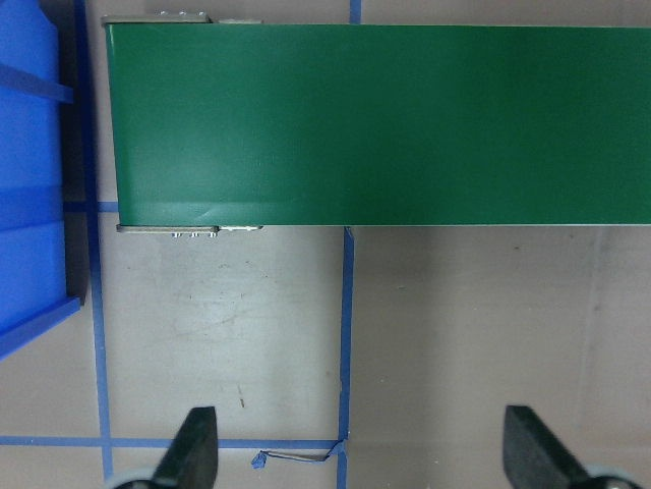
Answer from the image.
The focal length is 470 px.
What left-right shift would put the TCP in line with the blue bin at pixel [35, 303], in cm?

left by 25

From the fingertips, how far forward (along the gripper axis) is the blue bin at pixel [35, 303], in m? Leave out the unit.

0.23

